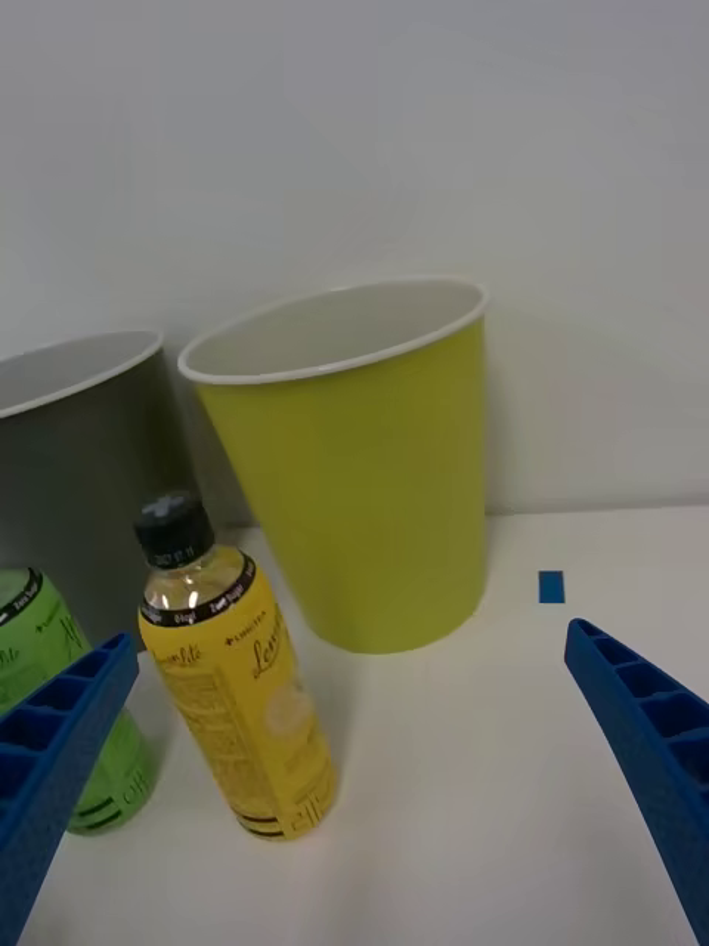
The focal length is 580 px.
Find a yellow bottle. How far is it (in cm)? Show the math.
Location: (238, 680)
Opposite edges: (170, 692), (289, 641)
Size in pixels = √((289 − 170)² + (692 − 641)²) = 129 px
Physical size ≈ 6.0 cm
Distance from the camera = focal length × physical size / size in pixels = 580 × 6.0 / 129 = 27.0 cm
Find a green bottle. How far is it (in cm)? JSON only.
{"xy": [115, 778], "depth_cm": 33.8}
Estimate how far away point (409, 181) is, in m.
0.419
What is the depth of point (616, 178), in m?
0.390
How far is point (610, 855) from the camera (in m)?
0.284
